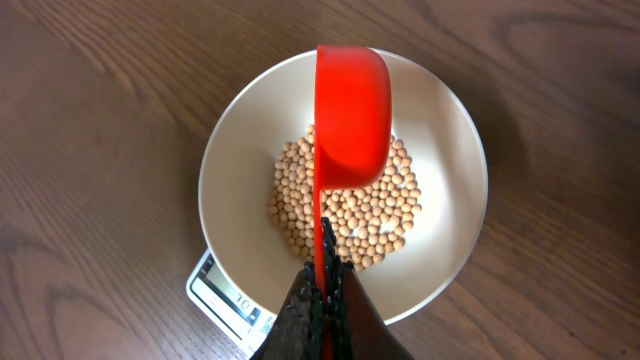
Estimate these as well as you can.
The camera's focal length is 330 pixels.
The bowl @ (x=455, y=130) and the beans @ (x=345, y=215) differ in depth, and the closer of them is the bowl.
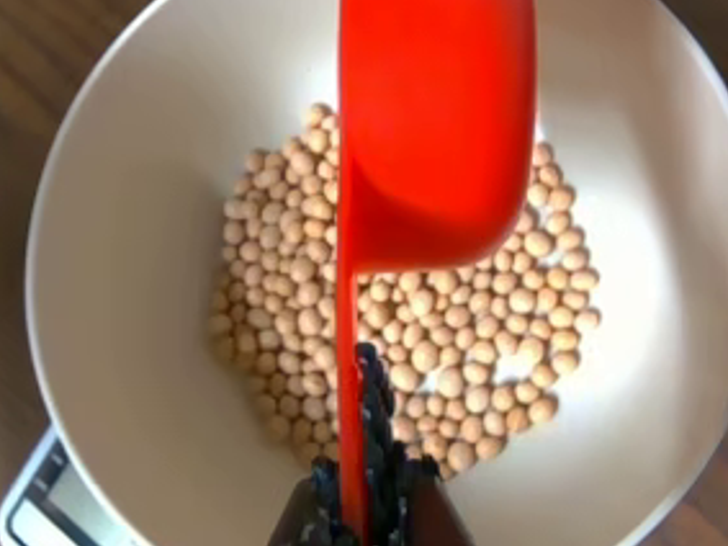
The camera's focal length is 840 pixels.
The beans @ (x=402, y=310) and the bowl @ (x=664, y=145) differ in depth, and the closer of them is the bowl.
